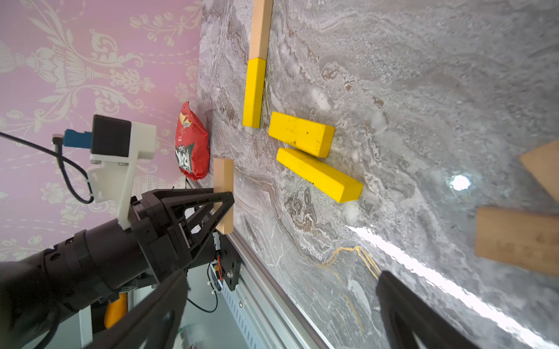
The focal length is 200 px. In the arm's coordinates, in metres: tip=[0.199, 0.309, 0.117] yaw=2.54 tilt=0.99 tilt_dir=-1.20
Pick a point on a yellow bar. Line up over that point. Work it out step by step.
Yellow bar: pixel (309, 136)
Going straight down, the gripper lands at: (382, 240)
Error right in the picture ≈ -0.064 m
Error up in the picture ≈ 0.087 m
Picture right, in the arm's axes = (cos(yaw), sin(yaw)) = (cos(2.54), sin(2.54)) = (-0.824, 0.566)
Picture up, in the arm's axes = (-sin(yaw), cos(yaw)) = (-0.566, -0.824)
Move = error right * picture right + error up * picture up = -0.064 * (-0.824, 0.566) + 0.087 * (-0.566, -0.824) = (0.003, -0.108) m
Target = tip + move = (0.199, 0.309) + (0.003, -0.108) = (0.202, 0.201) m
Distance to move = sqrt(0.003^2 + (-0.108)^2) = 0.108 m
Lined up already (within 0.02 m)? 0.108 >= 0.02, so no
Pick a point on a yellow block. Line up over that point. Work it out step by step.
Yellow block: pixel (340, 187)
Going straight down, the gripper lands at: (382, 240)
Error right in the picture ≈ -0.018 m
Error up in the picture ≈ 0.041 m
Picture right, in the arm's axes = (cos(yaw), sin(yaw)) = (cos(2.54), sin(2.54)) = (-0.824, 0.566)
Picture up, in the arm's axes = (-sin(yaw), cos(yaw)) = (-0.566, -0.824)
Move = error right * picture right + error up * picture up = -0.018 * (-0.824, 0.566) + 0.041 * (-0.566, -0.824) = (-0.008, -0.044) m
Target = tip + move = (0.199, 0.309) + (-0.008, -0.044) = (0.191, 0.265) m
Distance to move = sqrt((-0.008)^2 + (-0.044)^2) = 0.045 m
Lined up already (within 0.02 m)? 0.045 >= 0.02, so no
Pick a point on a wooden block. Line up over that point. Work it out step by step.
Wooden block: pixel (509, 245)
Going straight down, the gripper lands at: (382, 240)
Error right in the picture ≈ 0.069 m
Error up in the picture ≈ 0.017 m (measured parallel to the ground, though from here the point appears below the landing spot)
Picture right, in the arm's axes = (cos(yaw), sin(yaw)) = (cos(2.54), sin(2.54)) = (-0.824, 0.566)
Picture up, in the arm's axes = (-sin(yaw), cos(yaw)) = (-0.566, -0.824)
Move = error right * picture right + error up * picture up = 0.069 * (-0.824, 0.566) + 0.017 * (-0.566, -0.824) = (-0.066, 0.025) m
Target = tip + move = (0.199, 0.309) + (-0.066, 0.025) = (0.133, 0.334) m
Distance to move = sqrt((-0.066)^2 + 0.025^2) = 0.071 m
Lined up already (within 0.02 m)? 0.071 >= 0.02, so no
